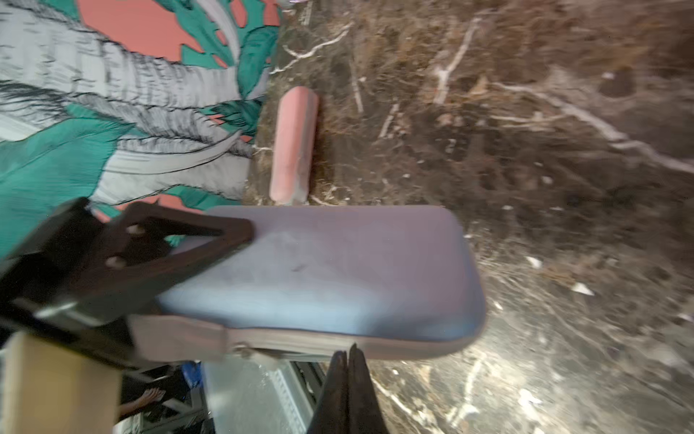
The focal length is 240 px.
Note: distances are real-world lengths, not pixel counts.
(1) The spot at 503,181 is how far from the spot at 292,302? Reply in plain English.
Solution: The spot at 292,302 and the spot at 503,181 are 18.3 centimeters apart.
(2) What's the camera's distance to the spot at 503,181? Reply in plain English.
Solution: The distance from the camera to the spot at 503,181 is 19.3 centimeters.
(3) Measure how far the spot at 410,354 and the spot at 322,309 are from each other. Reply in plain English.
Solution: Going straight from the spot at 410,354 to the spot at 322,309 covers 4.1 centimeters.
